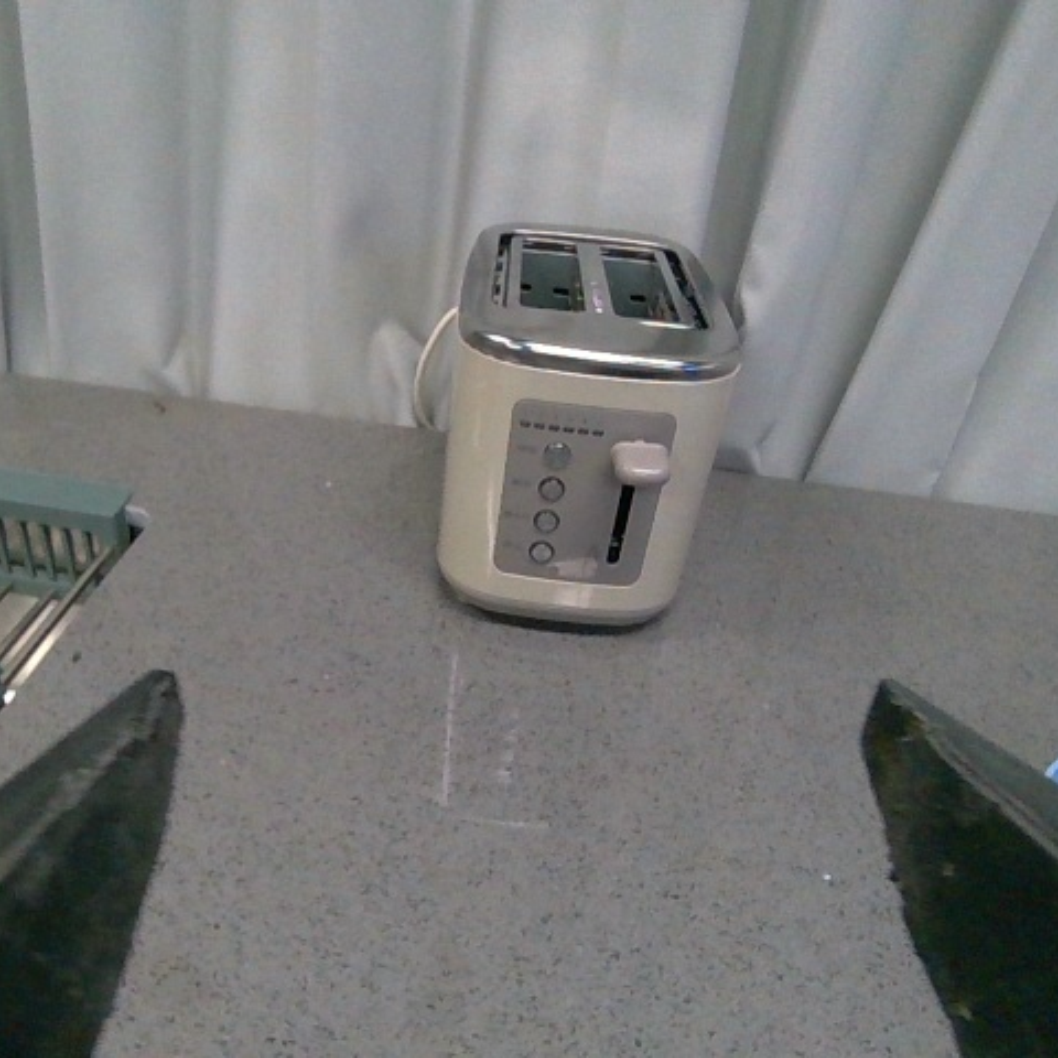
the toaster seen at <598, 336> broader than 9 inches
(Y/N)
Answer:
N
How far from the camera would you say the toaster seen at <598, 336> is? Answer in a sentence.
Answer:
Relative to the camera, the toaster seen at <598, 336> sits at a depth of 17.6 inches.
